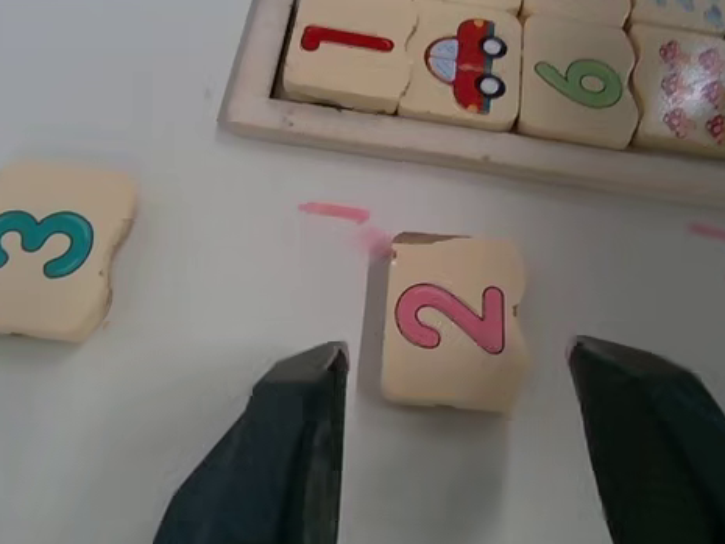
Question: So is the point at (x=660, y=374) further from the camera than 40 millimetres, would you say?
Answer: yes

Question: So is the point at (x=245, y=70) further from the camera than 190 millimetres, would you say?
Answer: no

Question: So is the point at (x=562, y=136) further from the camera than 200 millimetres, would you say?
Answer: no

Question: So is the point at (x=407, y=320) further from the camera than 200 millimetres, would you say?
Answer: no

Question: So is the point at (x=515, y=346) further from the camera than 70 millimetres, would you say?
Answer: yes

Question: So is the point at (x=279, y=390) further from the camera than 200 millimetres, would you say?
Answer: no

